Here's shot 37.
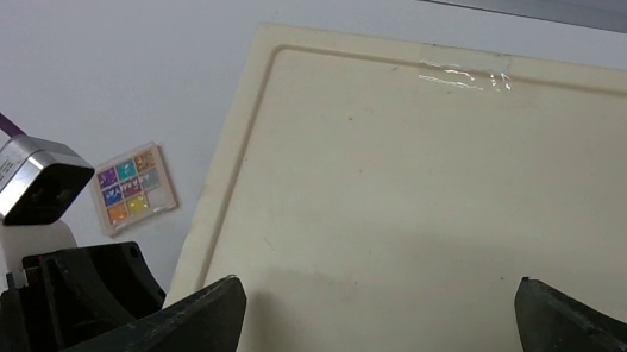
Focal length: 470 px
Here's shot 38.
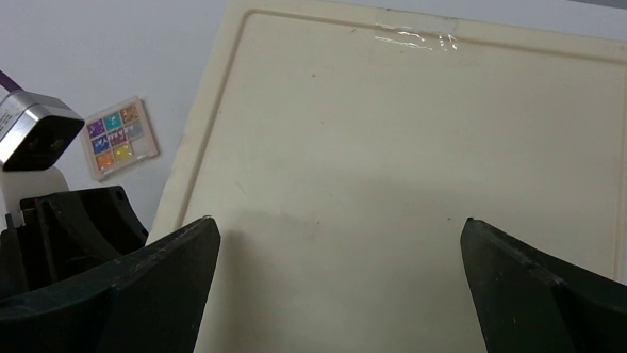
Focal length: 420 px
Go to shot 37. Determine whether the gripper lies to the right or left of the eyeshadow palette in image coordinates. right
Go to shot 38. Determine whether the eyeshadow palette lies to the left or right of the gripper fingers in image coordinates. left
